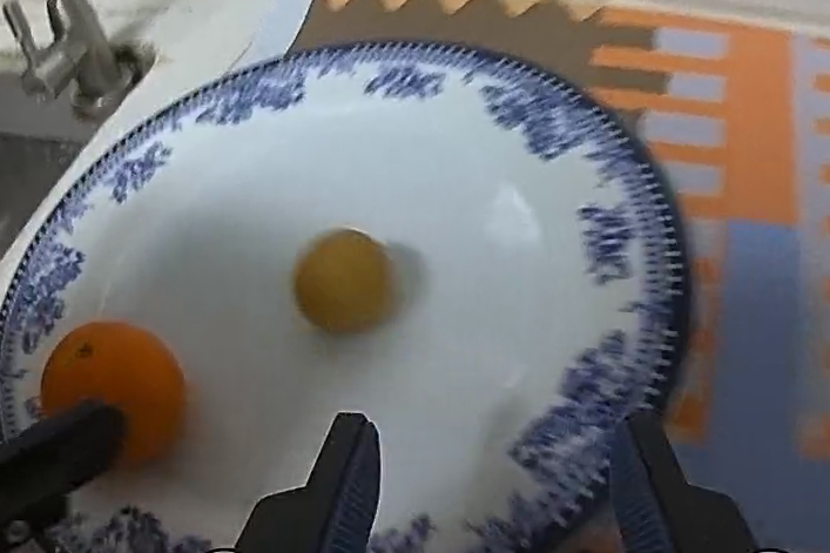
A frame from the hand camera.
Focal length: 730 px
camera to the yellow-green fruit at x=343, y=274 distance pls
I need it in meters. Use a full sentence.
Along the camera's viewing axis, the yellow-green fruit at x=343, y=274 is 0.188 meters out.

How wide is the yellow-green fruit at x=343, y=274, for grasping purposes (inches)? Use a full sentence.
A grasp on the yellow-green fruit at x=343, y=274 requires a jaw opening of about 1.1 inches.

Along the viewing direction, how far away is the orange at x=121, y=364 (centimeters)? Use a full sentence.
Seen from the camera, the orange at x=121, y=364 lies at a depth of 16.1 centimeters.

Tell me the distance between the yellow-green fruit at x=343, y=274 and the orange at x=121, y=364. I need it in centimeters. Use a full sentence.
The distance from the yellow-green fruit at x=343, y=274 to the orange at x=121, y=364 is 6.3 centimeters.

